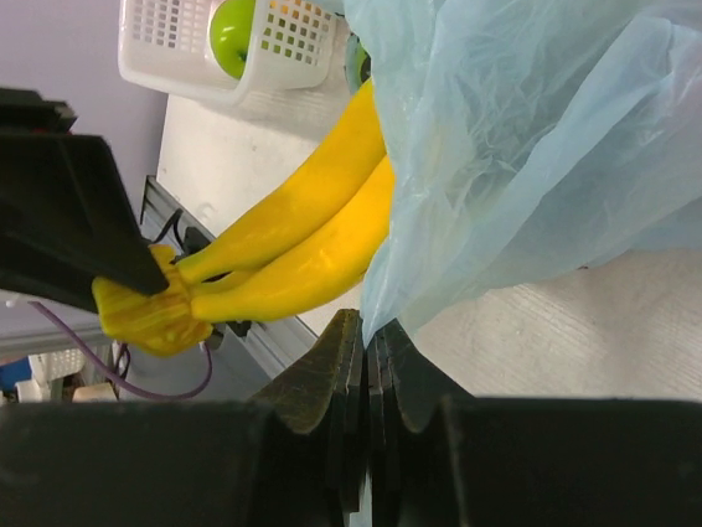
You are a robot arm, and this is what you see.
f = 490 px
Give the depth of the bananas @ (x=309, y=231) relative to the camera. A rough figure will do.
25 cm

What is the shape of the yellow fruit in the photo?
The yellow fruit is long and gently curved.

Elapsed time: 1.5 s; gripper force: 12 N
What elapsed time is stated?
The stated elapsed time is 1.5 s.

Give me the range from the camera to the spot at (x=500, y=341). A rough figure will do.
34 cm

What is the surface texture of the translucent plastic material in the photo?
The plastic material is wrinkled and creased.

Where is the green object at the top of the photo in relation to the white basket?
The green object is in the white basket.

